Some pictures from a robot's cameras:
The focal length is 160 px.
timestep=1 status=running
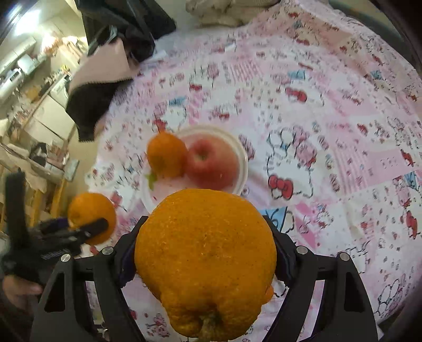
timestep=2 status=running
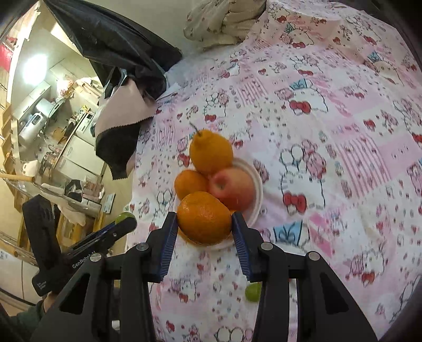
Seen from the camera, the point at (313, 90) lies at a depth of 28 centimeters.
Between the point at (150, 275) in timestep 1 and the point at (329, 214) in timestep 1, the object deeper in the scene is the point at (329, 214) in timestep 1.
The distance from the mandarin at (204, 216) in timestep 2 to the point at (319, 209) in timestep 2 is 21 centimeters.
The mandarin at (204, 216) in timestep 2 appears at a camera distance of 11 centimeters.
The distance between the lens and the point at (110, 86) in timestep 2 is 85 centimeters.
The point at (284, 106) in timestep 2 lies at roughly 32 centimeters from the camera.
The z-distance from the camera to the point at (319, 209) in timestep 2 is 21 centimeters.
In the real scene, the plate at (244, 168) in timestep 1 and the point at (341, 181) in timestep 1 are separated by 17 centimeters, point to point.
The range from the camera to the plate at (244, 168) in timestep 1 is 25 centimeters.
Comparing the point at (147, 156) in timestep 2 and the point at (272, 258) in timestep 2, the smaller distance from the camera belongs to the point at (272, 258) in timestep 2.
